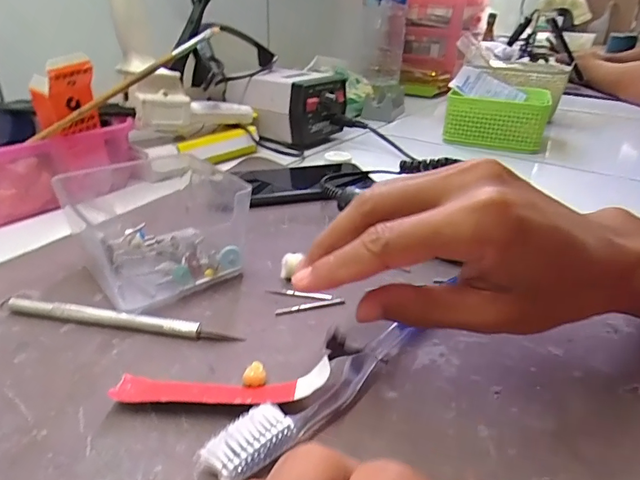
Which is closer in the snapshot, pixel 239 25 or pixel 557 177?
pixel 557 177

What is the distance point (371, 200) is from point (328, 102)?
1.366 ft

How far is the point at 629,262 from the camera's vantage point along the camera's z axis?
7.84 inches

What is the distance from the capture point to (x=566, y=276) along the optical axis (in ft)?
0.601

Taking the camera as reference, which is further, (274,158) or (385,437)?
(274,158)

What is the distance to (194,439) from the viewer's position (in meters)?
0.186

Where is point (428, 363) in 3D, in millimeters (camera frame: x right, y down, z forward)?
(57, 64, 229)

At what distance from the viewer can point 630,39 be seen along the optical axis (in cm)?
133.6

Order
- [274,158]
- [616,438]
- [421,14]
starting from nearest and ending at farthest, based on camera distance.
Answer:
[616,438] → [274,158] → [421,14]

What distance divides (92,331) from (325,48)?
103.1 cm

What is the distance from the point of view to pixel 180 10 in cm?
54.7

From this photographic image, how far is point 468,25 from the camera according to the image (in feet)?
3.269

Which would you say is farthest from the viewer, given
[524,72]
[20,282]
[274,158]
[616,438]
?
[524,72]

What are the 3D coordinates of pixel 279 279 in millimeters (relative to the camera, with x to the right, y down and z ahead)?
(-27, 26, 295)

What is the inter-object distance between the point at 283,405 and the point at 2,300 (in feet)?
0.643

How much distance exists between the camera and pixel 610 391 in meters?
0.219

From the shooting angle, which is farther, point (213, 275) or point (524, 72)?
point (524, 72)

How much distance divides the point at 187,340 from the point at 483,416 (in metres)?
0.154

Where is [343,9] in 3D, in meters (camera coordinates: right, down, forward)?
(0.051, -0.490, 0.934)

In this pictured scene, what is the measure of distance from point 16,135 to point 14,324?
0.224 m

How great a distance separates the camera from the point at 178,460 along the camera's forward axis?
0.177 meters

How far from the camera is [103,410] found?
197 mm

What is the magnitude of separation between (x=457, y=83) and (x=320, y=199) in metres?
0.372
